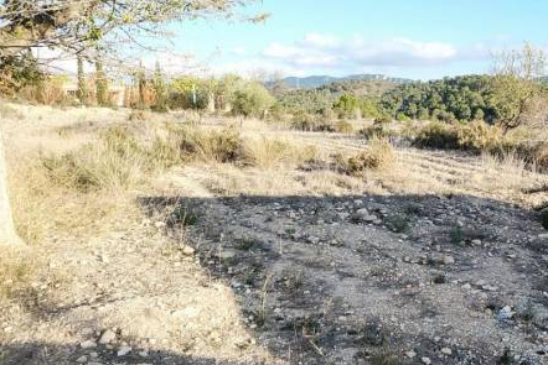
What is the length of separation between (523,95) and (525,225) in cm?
1340

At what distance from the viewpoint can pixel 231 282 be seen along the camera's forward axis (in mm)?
4798

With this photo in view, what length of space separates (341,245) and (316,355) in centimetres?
242

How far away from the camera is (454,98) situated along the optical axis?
42.6m

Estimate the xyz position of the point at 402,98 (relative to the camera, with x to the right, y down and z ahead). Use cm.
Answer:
(1367, -873, 5138)

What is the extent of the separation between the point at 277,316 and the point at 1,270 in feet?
8.55

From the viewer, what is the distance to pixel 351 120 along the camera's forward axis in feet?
78.8

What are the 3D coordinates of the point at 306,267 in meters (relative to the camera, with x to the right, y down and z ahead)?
(0.36, 0.90, 5.08)

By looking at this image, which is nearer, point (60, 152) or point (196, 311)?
point (196, 311)

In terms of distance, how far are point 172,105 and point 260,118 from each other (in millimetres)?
4480

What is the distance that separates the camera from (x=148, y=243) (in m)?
6.01

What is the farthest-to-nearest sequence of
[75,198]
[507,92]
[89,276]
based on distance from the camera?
1. [507,92]
2. [75,198]
3. [89,276]

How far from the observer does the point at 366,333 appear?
12.1 feet

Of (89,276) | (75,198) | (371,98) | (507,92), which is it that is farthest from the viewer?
(371,98)

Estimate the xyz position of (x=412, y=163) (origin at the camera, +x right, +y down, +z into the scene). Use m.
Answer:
(3.29, -0.42, 11.35)

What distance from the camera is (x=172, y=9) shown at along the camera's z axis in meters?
5.49

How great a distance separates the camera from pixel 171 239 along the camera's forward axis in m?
6.10

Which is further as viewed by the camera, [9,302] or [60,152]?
[60,152]

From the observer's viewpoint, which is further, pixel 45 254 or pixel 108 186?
pixel 108 186

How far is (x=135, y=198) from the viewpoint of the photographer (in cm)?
773

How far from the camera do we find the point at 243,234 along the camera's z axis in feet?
20.3

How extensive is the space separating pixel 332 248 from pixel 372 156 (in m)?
4.48

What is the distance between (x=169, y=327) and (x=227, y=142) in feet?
24.2
